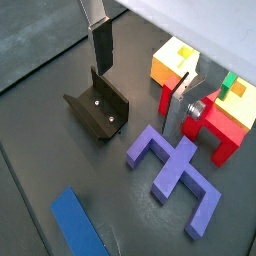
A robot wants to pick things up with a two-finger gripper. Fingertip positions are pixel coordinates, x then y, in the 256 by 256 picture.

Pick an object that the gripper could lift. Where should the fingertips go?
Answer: [[184, 195], [221, 204]]

